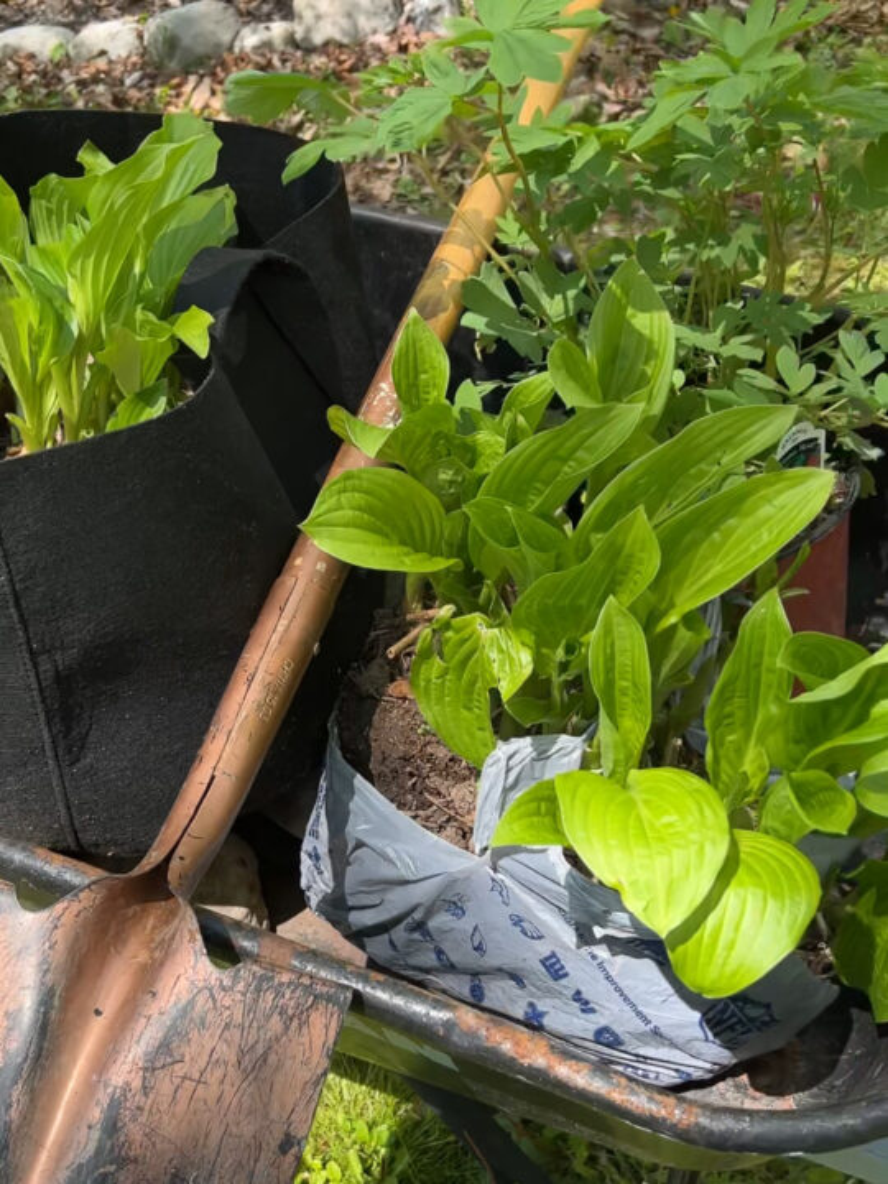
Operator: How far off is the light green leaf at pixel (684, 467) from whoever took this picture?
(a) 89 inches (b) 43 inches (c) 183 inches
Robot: b
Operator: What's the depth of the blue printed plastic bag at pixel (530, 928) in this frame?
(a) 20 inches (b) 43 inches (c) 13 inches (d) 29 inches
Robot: b
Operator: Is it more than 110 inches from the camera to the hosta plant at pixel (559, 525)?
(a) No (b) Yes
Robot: a
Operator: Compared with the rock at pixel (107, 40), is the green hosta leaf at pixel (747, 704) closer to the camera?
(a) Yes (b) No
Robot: a
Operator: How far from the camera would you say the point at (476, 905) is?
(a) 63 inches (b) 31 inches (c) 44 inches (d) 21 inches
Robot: c
